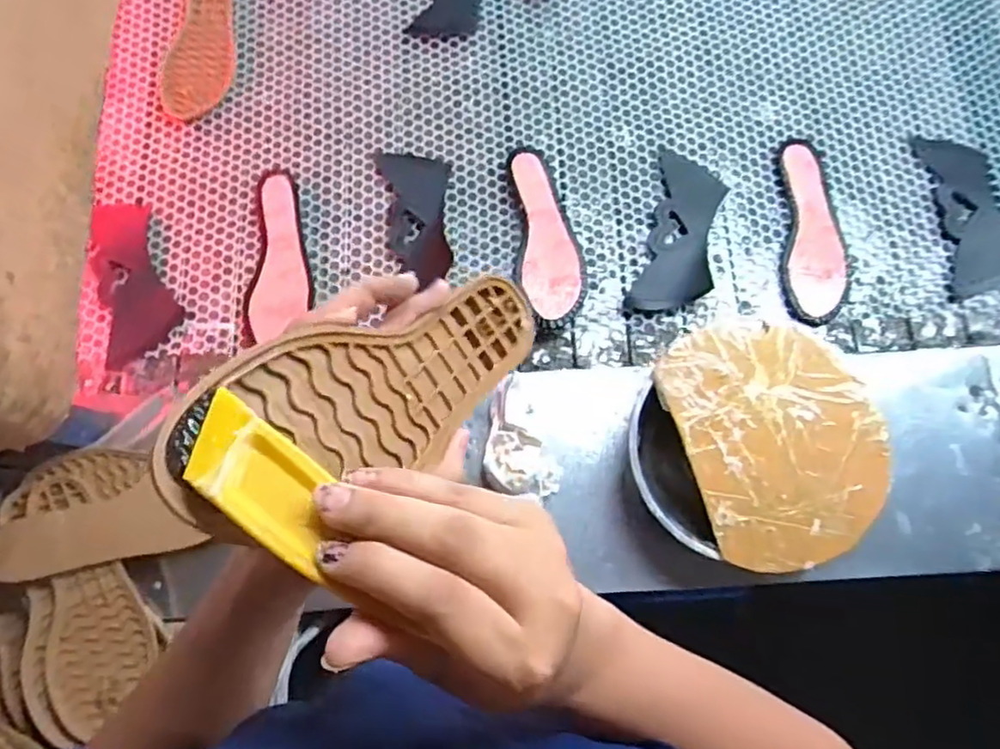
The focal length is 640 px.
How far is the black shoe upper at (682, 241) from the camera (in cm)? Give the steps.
Edge pixels: (686, 157), (648, 313)
Physical span ≈ 19.6 cm
Span in pixels = √((686 − 648)² + (313 − 157)²) = 161 px
Distance = focal length × physical span ÷ span in pixels = 640 × 19.6 ÷ 161 = 77.9 cm
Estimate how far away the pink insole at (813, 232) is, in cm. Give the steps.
Edge pixels: (808, 143), (815, 324)
Physical span ≈ 22.3 cm
Span in pixels = √((815 − 808)² + (324 − 143)²) = 181 px
Distance = focal length × physical span ÷ span in pixels = 640 × 22.3 ÷ 181 = 78.9 cm
